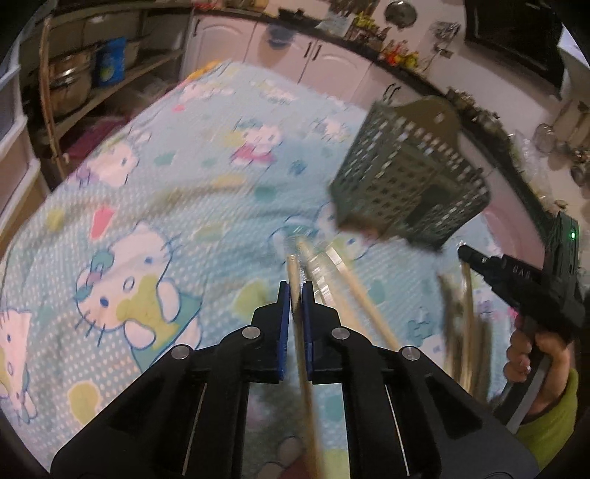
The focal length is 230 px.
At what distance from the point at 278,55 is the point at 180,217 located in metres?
1.509

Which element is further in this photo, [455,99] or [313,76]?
[313,76]

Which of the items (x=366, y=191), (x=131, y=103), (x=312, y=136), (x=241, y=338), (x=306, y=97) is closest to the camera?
(x=241, y=338)

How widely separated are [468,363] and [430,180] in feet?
0.681

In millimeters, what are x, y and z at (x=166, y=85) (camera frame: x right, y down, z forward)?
(-705, -828, 904)

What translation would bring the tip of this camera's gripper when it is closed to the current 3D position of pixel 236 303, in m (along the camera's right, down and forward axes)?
(-0.041, 0.013, 0.021)

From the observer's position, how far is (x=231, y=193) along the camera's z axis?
0.207 m

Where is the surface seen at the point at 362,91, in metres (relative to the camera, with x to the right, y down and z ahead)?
(0.473, -0.999, 1.299)

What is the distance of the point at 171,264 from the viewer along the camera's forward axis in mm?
147

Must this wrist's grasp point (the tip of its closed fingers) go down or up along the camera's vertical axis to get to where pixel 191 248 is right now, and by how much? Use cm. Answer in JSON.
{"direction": "up", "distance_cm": 2.5}

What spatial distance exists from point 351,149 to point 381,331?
7.48 inches

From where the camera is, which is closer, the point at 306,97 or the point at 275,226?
the point at 275,226

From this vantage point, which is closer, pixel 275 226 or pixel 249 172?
pixel 275 226

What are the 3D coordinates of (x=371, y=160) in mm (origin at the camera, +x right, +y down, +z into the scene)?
(70, -68, 191)

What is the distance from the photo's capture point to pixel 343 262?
20.7 centimetres

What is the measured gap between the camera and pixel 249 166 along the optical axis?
0.240m

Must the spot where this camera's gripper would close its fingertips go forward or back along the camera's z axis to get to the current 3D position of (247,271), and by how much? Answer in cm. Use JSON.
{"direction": "forward", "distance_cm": 3.9}

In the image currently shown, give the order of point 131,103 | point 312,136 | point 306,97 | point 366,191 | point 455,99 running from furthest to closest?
point 131,103 > point 455,99 > point 306,97 > point 312,136 > point 366,191

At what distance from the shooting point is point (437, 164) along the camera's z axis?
174 millimetres

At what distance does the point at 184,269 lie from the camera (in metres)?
0.150

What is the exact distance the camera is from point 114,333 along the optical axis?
103mm

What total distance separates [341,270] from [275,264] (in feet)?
0.203

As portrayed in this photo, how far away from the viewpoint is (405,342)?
0.179 m

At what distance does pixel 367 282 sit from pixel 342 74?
5.235 feet

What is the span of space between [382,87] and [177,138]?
1337 millimetres

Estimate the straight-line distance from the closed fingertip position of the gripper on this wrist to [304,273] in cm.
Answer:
5.8

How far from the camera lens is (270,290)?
0.546 feet
